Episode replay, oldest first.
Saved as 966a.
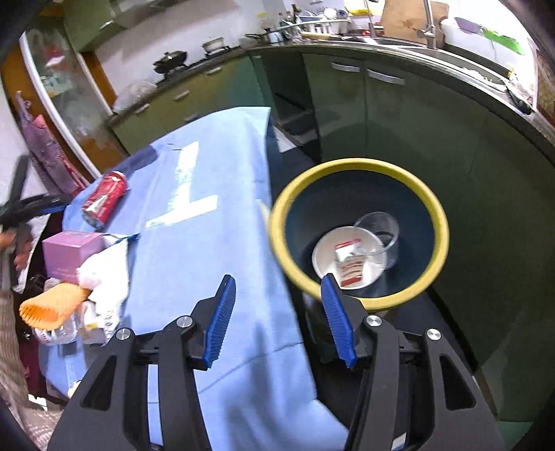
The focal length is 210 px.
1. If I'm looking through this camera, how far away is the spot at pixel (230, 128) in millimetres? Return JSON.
{"estimate_mm": 374}
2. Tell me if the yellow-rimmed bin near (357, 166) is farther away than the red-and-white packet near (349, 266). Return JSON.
{"estimate": false}
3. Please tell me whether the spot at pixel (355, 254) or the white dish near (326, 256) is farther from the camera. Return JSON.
{"estimate": "white dish near (326, 256)"}
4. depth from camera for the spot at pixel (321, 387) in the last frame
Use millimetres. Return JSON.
{"estimate_mm": 612}
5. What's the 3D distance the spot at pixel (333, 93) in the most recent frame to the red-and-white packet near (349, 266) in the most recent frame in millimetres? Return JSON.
{"estimate_mm": 702}
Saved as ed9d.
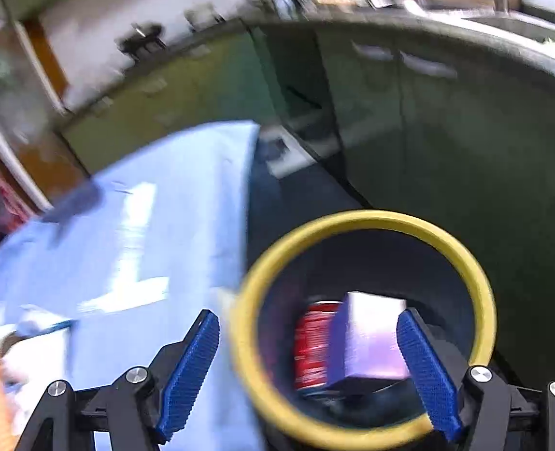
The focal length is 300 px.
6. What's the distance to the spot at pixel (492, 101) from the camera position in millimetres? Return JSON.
{"estimate_mm": 344}
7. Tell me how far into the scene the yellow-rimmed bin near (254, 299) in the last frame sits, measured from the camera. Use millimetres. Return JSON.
{"estimate_mm": 284}
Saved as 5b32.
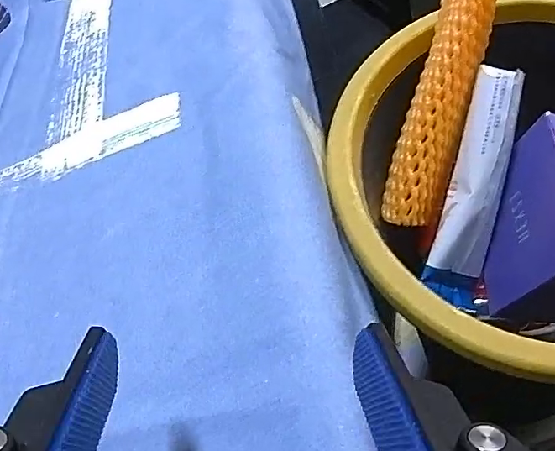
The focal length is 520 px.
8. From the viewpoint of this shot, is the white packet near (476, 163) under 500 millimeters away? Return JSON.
{"estimate": true}
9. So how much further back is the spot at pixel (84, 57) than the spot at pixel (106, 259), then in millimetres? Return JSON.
{"estimate_mm": 99}
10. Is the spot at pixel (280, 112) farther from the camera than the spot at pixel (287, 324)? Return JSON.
{"estimate": true}
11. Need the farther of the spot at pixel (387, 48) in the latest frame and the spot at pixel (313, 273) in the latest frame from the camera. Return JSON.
{"estimate": "spot at pixel (387, 48) in the latest frame"}
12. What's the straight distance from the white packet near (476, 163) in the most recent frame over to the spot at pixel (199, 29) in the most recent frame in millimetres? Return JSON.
{"estimate_mm": 165}
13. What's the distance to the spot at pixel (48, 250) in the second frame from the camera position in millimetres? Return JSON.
{"estimate_mm": 419}
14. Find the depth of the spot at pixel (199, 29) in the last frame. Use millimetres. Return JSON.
{"estimate_mm": 271}
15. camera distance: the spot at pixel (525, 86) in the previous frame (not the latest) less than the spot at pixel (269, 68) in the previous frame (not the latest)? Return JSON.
{"estimate": true}
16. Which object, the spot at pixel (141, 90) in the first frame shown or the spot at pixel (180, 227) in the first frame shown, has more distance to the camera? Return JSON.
{"estimate": "spot at pixel (141, 90) in the first frame shown"}
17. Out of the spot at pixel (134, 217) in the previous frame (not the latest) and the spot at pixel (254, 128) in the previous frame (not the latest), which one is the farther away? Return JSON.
{"estimate": "spot at pixel (254, 128) in the previous frame (not the latest)"}
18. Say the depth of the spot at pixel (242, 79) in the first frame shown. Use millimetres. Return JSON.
{"estimate_mm": 1383}
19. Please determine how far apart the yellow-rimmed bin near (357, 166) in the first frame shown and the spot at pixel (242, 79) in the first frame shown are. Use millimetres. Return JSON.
{"estimate_mm": 1585}
